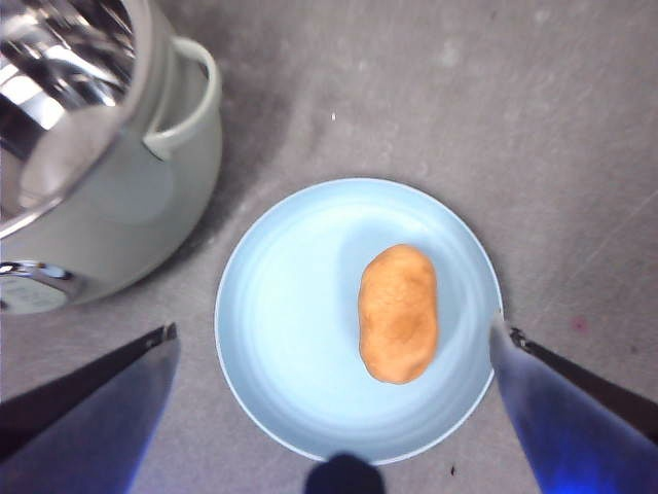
Tell me the distance from the viewpoint to pixel x=245, y=29. Reply in plain English.
=> Around 0.448 m.
Okay, how far behind pixel x=554, y=361 does pixel x=451, y=424 sit? Reply in plain English.
=> 0.203 m behind.
depth of pixel x=479, y=270
Reply in plain English.
=> Around 0.329 m.
Along the viewing direction, how far away is pixel x=471, y=26? Reply in plain English.
=> I'd estimate 0.421 m.
Estimate the camera's range to pixel x=451, y=238. Reply in plain English.
=> Estimated at 0.342 m.
